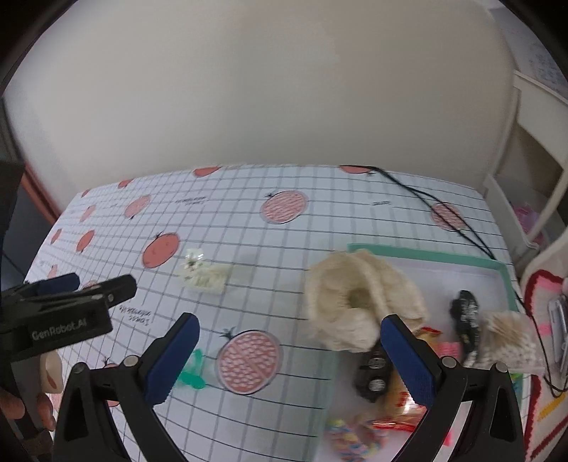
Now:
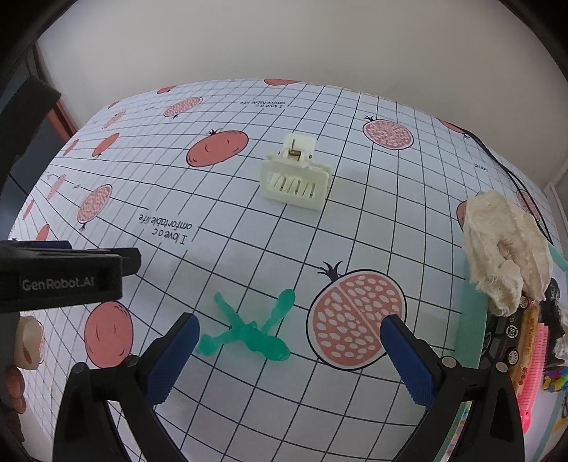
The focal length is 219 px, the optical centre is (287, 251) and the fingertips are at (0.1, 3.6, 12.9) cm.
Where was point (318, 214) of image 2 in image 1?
[220, 297]
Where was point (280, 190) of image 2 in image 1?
[196, 285]
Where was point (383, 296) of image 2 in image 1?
[263, 346]
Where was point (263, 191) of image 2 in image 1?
[188, 286]
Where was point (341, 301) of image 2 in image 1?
[235, 352]
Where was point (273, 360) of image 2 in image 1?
[198, 389]
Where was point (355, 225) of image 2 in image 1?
[244, 300]
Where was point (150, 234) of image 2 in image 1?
[128, 320]
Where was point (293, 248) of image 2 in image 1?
[205, 322]
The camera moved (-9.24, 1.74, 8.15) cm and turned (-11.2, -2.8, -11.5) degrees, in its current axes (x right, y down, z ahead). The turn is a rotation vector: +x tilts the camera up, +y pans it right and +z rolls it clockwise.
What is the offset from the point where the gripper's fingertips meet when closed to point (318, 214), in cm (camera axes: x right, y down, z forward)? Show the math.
Same point in image 1: (220, 297)
Lens distortion: small
Corrected for the turn = (220, 297) rotated by (11.2, 2.8, 11.5) degrees = (229, 241)
Shift in x = 229 − 318 = -89 px
Pixels from centre = 229 − 287 = -58 px
Depth = (focal length × move right − pixels from centre × move ahead) / shift = (219 × (-9.24) − (-58) × 8.15) / (-89) = (-2023.56 − (-472.7)) / (-89) = -1550.86 / (-89) = 17.4 cm
Right of the camera = (x − centre x) × depth / focal length = (318 − 287) × 17.4 / 219 = 2.5 cm
Down from the camera = (y − centre y) × depth / focal length = (214 − 251) × 17.4 / 219 = -2.9 cm
Offset = (right, down, depth) − fingertips = (2.5, -2.9, 17.4) − (0.1, 3.6, 12.9) = (2.4, -6.5, 4.5) cm
Between the fingers? no
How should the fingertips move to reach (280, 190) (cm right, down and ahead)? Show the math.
Same point in image 1: (196, 285)
Lens distortion: too large to triangulate
Depth ≈ 16.2 cm
Right of the camera = (x − centre x) × depth / focal length = (280 − 287) × 16.2 / 219 = -0.5 cm
Down from the camera = (y − centre y) × depth / focal length = (190 − 251) × 16.2 / 219 = -4.5 cm
Offset = (right, down, depth) − fingertips = (-0.5, -4.5, 16.2) − (0.1, 3.6, 12.9) = (-0.6, -8.1, 3.3) cm
Between the fingers? no
